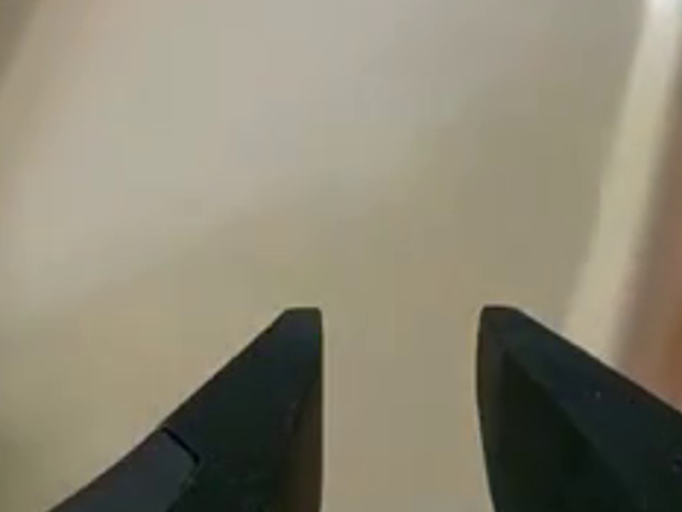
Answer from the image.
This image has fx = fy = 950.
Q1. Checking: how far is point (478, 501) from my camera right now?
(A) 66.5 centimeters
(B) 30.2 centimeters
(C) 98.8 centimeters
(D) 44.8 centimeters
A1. D

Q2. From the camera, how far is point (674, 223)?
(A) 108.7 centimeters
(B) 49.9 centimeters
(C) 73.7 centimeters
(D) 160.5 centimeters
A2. B

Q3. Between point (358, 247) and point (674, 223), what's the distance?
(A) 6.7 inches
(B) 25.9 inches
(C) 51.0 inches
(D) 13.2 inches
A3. A

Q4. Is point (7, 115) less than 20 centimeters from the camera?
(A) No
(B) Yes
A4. A

